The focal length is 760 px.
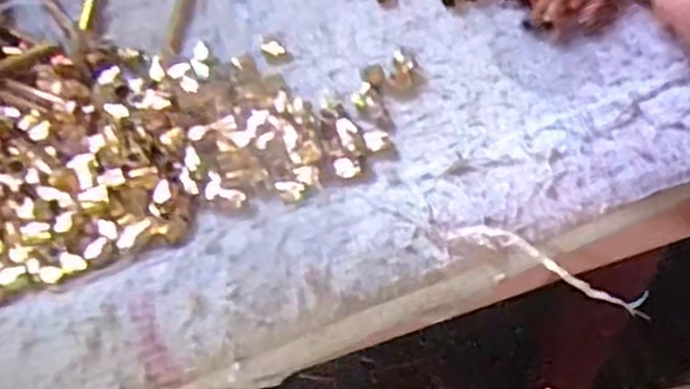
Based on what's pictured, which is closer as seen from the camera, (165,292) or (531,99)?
(165,292)

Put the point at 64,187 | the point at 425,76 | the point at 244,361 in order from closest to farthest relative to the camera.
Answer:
the point at 244,361
the point at 64,187
the point at 425,76

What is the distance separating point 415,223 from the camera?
0.269 m

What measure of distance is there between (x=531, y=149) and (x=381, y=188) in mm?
59

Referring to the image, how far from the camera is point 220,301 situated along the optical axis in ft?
0.846

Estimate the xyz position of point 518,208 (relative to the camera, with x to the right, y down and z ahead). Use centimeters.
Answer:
(6.3, 0.5, 27.0)

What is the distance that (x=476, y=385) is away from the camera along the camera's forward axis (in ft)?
2.263

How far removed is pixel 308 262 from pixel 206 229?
0.041 metres

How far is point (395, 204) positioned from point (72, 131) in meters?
0.123

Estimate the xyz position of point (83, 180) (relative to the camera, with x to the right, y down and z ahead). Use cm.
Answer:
(-9.3, -0.5, 28.3)

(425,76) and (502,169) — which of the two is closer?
(502,169)

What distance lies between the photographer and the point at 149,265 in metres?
0.268

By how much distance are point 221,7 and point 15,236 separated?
0.447ft

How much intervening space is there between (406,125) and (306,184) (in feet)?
0.162

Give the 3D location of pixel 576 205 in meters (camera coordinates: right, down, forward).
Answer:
(0.084, 0.004, 0.270)

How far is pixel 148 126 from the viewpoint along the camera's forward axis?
0.294 metres

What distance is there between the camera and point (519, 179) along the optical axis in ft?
0.903

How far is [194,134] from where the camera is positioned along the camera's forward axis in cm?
29.2

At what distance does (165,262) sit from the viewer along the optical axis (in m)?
0.268

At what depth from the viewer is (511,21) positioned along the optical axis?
0.327 meters

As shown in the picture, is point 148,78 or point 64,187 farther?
point 148,78

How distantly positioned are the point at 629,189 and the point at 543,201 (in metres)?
0.033

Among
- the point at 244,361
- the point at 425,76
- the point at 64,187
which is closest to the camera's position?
the point at 244,361
